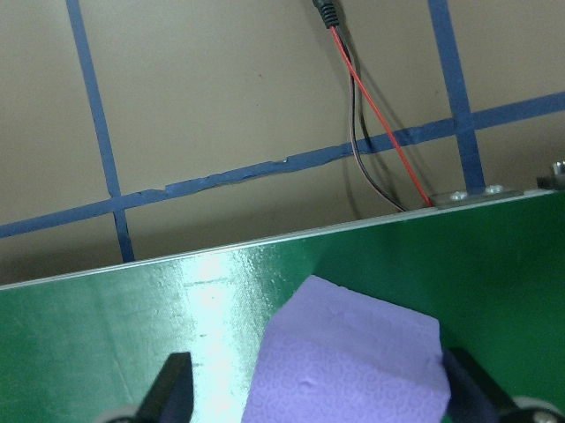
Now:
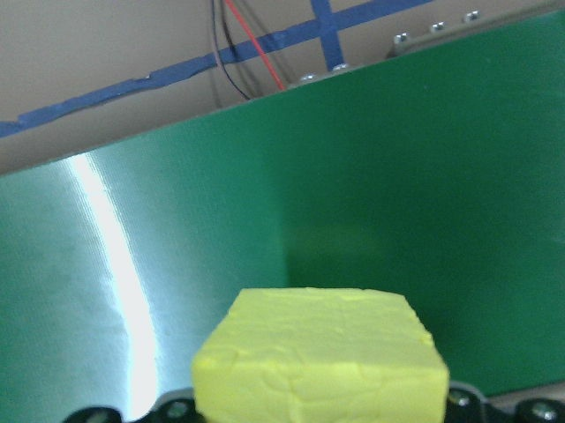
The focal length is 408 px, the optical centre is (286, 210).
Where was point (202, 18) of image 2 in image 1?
[341, 111]
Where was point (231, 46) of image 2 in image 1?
[367, 138]
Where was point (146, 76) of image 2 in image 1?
[284, 160]
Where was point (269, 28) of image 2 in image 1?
[406, 124]
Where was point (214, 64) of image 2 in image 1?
[349, 154]
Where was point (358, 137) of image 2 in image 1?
[512, 260]
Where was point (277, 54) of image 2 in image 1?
[412, 148]
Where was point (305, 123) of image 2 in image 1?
[458, 242]
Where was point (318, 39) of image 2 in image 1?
[454, 136]
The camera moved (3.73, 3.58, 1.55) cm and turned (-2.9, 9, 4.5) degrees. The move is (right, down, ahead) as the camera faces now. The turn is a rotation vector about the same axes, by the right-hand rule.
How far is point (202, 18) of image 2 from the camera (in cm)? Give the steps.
Same point in image 1: (341, 111)
Lens distortion: small
Without the rotation = (341, 111) rotated by (2.9, -9, -4.5) degrees = (268, 88)
Disparity in y = 88 − 18 = 70 px
Pixels from centre = 88 − 210 = -122 px
Depth = (focal length × move down − pixels from centre × move ahead) ÷ disparity = (408 × 3.58 − (-122) × 1.55) ÷ 70 = (1460.64 − (-189.1)) ÷ 70 = 1649.74 ÷ 70 = 23.6 cm
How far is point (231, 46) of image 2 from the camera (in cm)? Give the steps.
Same point in image 1: (367, 138)
Lens distortion: small
Without the rotation = (367, 138) rotated by (2.9, -9, -4.5) degrees = (296, 114)
Disparity in y = 114 − 46 = 68 px
Pixels from centre = 114 − 210 = -96 px
Depth = (focal length × move down − pixels from centre × move ahead) ÷ disparity = (408 × 3.58 − (-96) × 1.55) ÷ 68 = (1460.64 − (-148.8)) ÷ 68 = 1609.44 ÷ 68 = 23.7 cm
